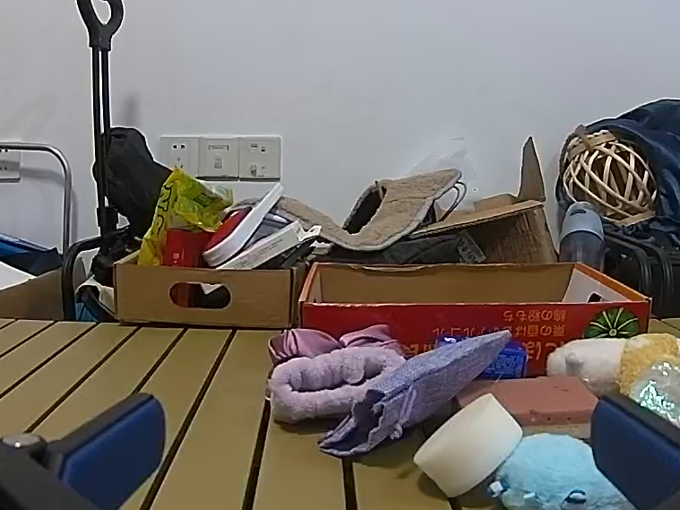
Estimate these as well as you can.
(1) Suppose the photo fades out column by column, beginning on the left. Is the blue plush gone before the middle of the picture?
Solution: No.
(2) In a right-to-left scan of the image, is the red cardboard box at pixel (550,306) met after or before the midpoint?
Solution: Before.
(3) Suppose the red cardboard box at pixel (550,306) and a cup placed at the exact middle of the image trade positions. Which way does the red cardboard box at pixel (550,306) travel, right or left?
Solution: Left.
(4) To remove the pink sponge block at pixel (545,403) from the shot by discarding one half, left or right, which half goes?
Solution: Right.
